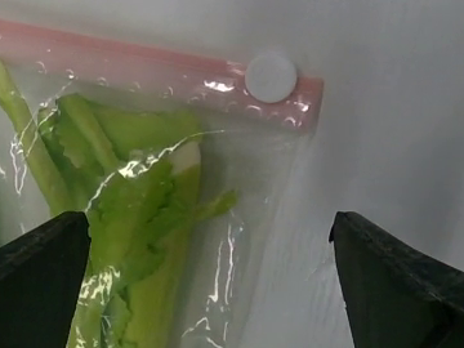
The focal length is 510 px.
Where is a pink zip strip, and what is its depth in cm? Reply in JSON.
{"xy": [190, 79], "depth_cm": 17.0}
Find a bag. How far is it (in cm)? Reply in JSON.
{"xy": [146, 138], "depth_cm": 16.6}
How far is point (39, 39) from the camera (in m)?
0.180
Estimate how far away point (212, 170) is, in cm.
17.5
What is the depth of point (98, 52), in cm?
17.8
